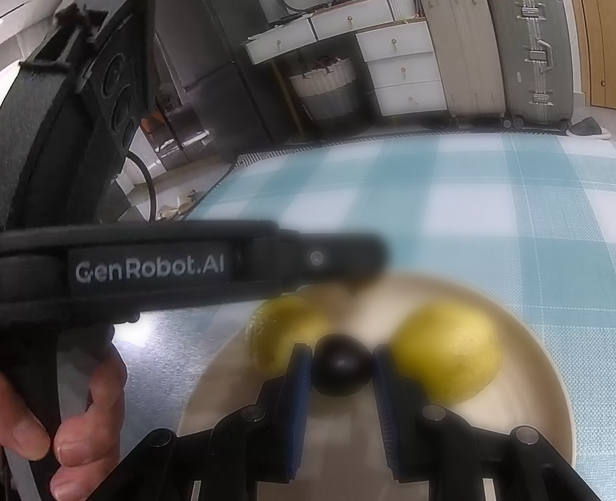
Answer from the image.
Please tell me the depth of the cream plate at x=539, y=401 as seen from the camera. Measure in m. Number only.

0.098

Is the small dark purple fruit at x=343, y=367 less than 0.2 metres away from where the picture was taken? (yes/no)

yes

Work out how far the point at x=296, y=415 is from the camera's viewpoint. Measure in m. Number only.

0.076

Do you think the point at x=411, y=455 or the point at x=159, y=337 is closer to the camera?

point at x=411, y=455

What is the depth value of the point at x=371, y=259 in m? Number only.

0.115

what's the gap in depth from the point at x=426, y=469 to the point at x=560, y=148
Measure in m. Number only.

0.192

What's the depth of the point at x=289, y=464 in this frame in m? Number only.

0.060

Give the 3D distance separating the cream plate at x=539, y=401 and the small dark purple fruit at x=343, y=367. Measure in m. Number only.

0.093

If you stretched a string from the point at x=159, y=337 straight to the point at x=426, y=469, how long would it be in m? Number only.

0.257

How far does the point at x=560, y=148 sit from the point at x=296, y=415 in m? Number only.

0.365

